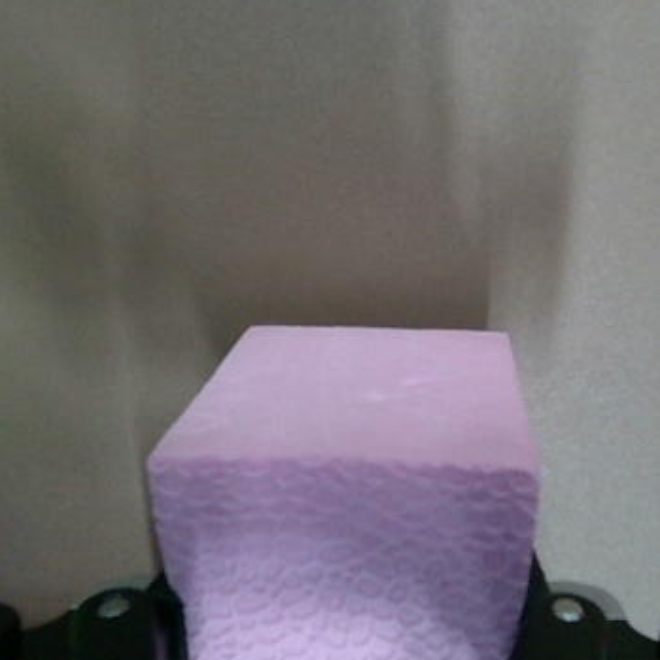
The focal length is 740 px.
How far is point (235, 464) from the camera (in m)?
0.108
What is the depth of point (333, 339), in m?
0.155
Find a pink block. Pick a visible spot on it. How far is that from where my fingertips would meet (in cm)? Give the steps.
Where the fingertips would meet: at (366, 565), depth: about 16.4 cm
Pink block: at (345, 479), depth: about 10.8 cm
Forward = object depth - fingertip depth = 10.8 - 16.4 = -5.6 cm
Right of the fingertips: about 0.0 cm
Down from the fingertips: about -3.4 cm
Straight-line distance = sqrt(forward^2 + right^2 + down^2) = sqrt((-5.6)^2 + 0.0^2 + (-3.4)^2) = 6.6 cm
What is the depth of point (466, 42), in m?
0.166
